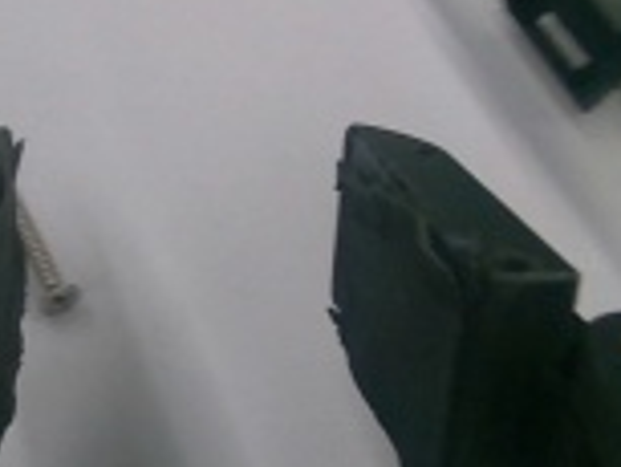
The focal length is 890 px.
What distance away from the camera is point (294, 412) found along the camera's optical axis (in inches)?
5.42

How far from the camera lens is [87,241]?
0.143 metres

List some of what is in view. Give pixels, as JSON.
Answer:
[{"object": "screw", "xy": [42, 253]}]

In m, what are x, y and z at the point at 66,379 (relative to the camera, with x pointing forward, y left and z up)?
(0.131, 0.036, -0.022)

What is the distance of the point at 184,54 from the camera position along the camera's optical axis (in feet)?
0.544

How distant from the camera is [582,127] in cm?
17.6

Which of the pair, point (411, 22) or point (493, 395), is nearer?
point (493, 395)

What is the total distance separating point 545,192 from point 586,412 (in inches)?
3.93

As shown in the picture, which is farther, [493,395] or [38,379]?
[38,379]

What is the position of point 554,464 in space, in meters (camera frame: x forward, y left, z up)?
(0.079, -0.019, -0.018)

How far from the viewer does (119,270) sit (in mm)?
142

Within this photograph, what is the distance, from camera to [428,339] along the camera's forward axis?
0.081m

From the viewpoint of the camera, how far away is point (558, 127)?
174 millimetres

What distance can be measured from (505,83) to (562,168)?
2.0 centimetres

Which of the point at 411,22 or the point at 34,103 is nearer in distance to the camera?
the point at 34,103

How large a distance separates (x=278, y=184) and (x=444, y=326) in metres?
0.081

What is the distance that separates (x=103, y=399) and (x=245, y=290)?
0.029 meters

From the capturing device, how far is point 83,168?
5.87 inches
